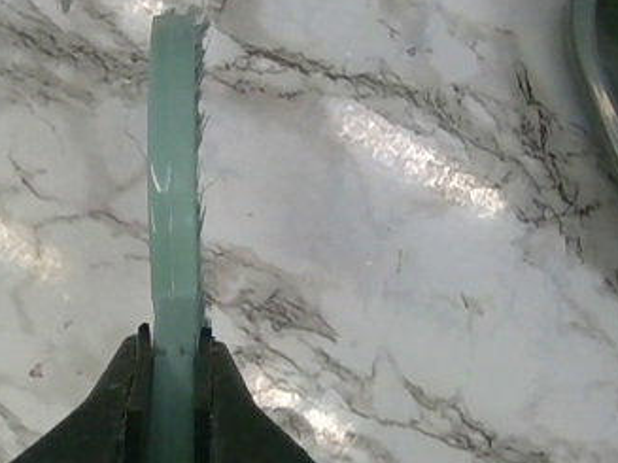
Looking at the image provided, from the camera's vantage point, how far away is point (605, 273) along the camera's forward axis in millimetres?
374

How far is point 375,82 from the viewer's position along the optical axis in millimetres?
357

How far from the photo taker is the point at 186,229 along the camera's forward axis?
0.15 meters

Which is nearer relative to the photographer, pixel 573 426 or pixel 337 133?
pixel 337 133

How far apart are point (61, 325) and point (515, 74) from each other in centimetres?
25.1

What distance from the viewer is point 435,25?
0.36m

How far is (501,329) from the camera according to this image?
375mm

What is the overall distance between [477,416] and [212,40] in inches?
8.87

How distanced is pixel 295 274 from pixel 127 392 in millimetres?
260

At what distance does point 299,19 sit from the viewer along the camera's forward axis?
0.35m

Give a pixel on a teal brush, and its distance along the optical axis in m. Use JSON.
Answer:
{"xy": [176, 176], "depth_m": 0.152}

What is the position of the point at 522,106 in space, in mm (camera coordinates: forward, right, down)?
(362, 98, -58)

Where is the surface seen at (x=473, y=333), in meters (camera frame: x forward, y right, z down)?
(0.375, 0.079, 0.050)

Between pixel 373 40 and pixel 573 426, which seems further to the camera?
pixel 573 426

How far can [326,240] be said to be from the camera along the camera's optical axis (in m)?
0.37

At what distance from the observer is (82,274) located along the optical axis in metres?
0.36

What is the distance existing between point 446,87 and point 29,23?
7.90 inches
